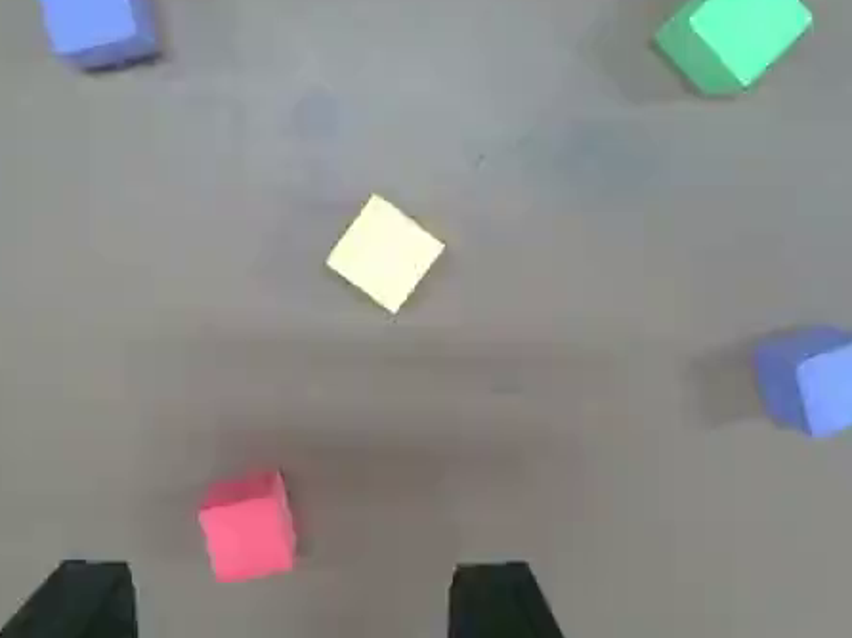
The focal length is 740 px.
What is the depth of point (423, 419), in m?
0.608
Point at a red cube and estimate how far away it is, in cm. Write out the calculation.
Position in the image: (247, 514)
Opposite edges: (237, 479), (258, 576)
Apparent size = √((258 - 237)² + (576 - 479)²) = 99 px
Real size ≈ 7.8 cm
Depth = focal length × real size / apparent size = 740 × 7.8 / 99 = 58.3 cm
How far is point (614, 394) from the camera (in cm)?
60.1
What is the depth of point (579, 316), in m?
0.590
